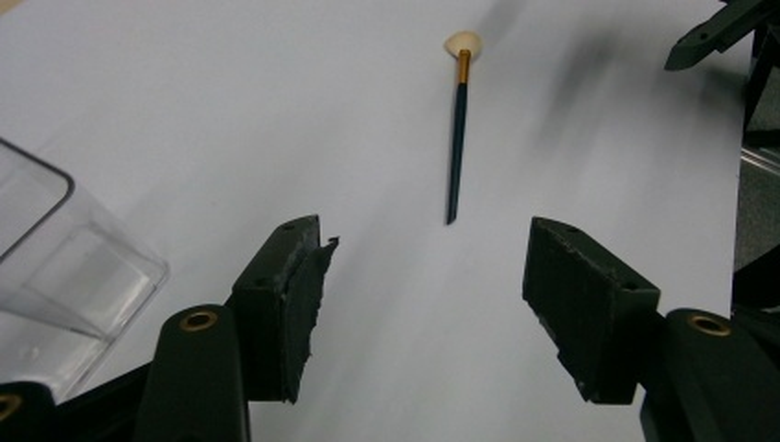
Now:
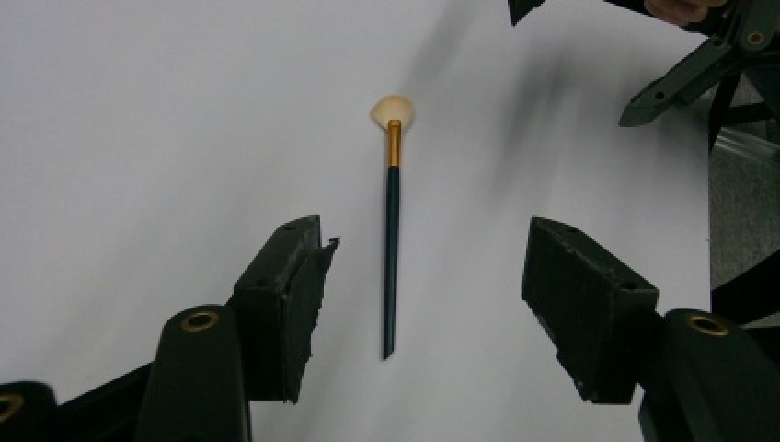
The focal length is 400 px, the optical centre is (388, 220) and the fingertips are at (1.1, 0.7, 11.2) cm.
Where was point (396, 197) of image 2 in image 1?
[463, 111]
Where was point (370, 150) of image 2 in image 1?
[441, 77]
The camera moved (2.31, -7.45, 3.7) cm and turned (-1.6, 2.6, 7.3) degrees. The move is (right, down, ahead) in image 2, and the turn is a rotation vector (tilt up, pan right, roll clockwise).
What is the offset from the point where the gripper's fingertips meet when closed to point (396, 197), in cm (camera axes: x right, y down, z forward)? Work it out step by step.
Same point in image 1: (463, 111)
Lens distortion: small
Corrected for the turn = (463, 111) rotated by (1.6, -2.6, -7.3) degrees = (430, 92)
Parallax in y = 92 - 197 = -105 px
Pixels from centre = 92 - 220 = -128 px
Depth = (focal length · move down - pixels from centre · move ahead) / parallax = (400 · (-7.45) - (-128) · 3.7) / (-105) = (-2980 - (-473.6)) / (-105) = -2506.4 / (-105) = 23.9 cm
Right of the camera = (x - centre x) · depth / focal length = (396 - 388) · 23.9 / 400 = 0.5 cm
Down from the camera = (y - centre y) · depth / focal length = (197 - 220) · 23.9 / 400 = -1.4 cm
From the fingertips = (right, down, depth) - fingertips = (0.5, -1.4, 23.9) - (1.1, 0.7, 11.2) = (-0.6, -2.1, 12.7) cm
Would closing now pinch that exact spot? no
